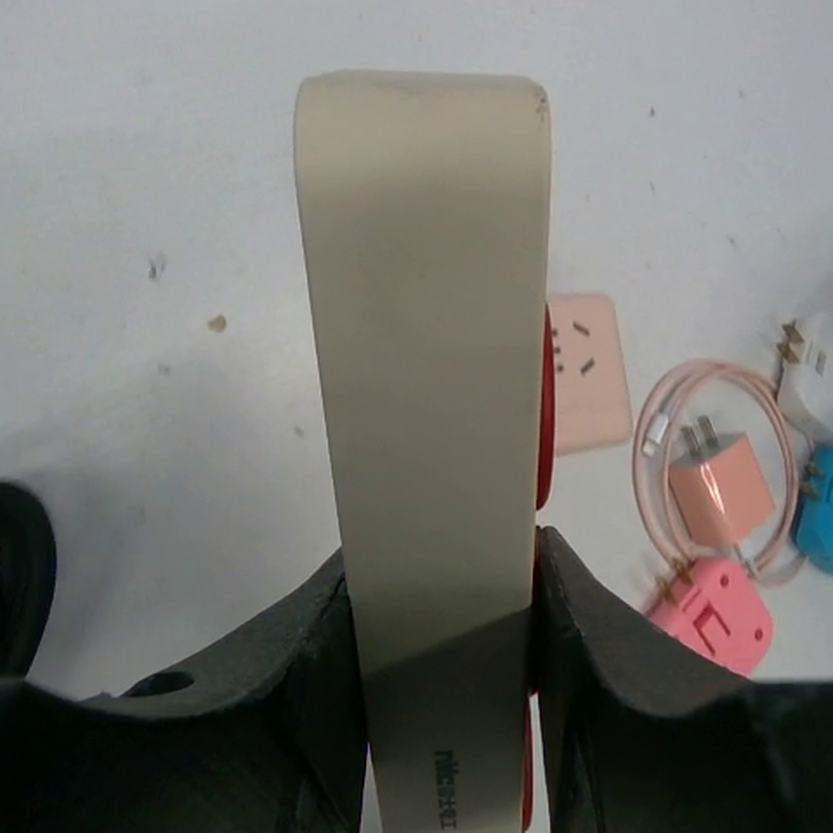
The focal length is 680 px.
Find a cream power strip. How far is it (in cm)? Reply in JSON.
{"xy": [420, 169], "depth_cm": 7.5}
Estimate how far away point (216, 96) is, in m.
0.244
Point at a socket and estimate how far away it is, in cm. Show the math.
Pixel: (589, 373)
Edges: (588, 294), (593, 447)
Span in pixels = sqrt((593 - 588)**2 + (447 - 294)**2) = 153 px
True span ~ 5.6 cm
Depth = focal length * true span / span in pixels = 680 * 5.6 / 153 = 24.9 cm
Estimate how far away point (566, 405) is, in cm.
23.8
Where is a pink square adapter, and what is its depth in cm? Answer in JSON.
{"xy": [714, 608], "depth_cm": 31.7}
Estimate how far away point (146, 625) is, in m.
0.219
